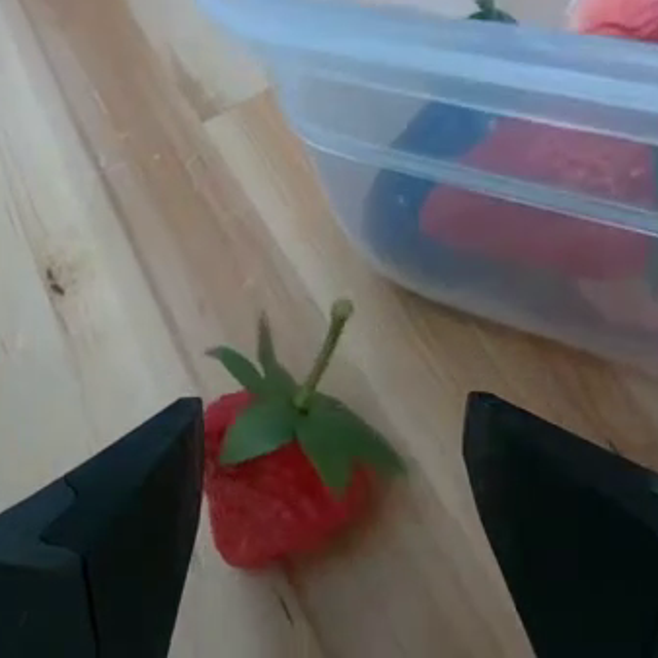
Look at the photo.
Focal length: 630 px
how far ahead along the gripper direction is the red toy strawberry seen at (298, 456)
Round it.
Around 1cm
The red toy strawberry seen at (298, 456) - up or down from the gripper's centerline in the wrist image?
Down
